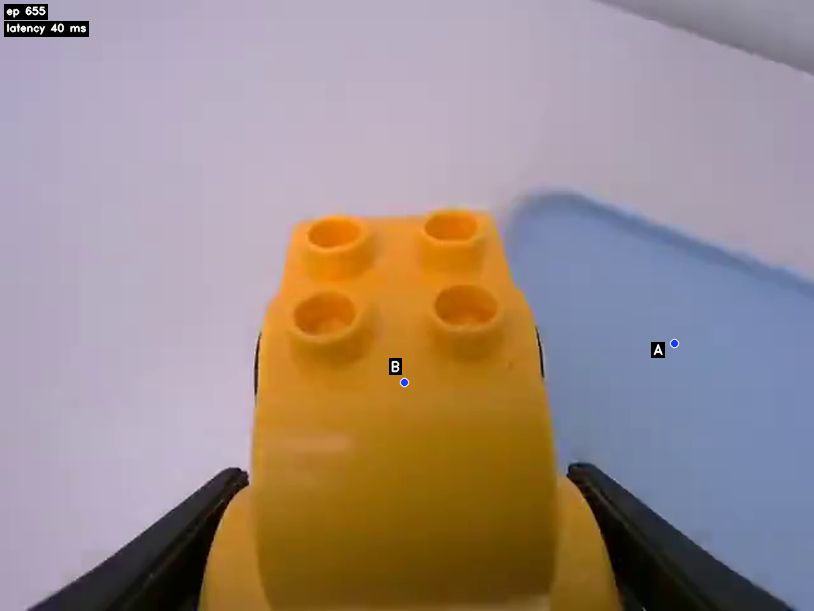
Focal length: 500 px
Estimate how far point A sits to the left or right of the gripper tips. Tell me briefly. From here, 0.139m to the right.
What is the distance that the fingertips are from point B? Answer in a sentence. I estimate 0.040m.
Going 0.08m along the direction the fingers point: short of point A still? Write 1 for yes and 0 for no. 1
